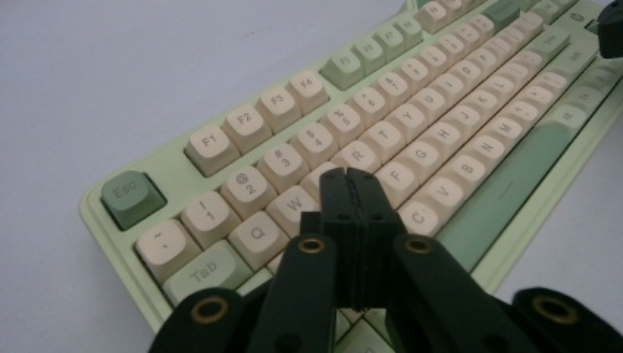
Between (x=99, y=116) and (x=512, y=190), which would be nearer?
(x=512, y=190)

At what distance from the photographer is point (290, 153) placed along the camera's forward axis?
140 mm

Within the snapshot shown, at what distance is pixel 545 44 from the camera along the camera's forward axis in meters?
0.205

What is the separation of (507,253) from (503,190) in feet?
0.091

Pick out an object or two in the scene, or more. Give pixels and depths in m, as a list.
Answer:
- keyboard (412,124): 0.159 m

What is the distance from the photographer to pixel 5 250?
14.7 centimetres

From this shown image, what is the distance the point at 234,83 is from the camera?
218mm

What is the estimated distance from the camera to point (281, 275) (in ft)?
0.200

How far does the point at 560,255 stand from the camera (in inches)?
6.08

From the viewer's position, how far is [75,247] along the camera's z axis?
14.9cm

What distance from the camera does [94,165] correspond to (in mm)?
176

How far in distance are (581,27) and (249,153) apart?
0.259 metres

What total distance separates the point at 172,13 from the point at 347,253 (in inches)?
10.77

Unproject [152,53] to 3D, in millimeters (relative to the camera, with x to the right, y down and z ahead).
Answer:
(-117, -91, 233)

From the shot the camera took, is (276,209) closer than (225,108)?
Yes

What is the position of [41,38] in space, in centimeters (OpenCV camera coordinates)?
(-20.4, -10.4, 23.9)

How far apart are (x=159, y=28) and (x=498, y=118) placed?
9.86 inches

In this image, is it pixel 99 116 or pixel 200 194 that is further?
pixel 99 116
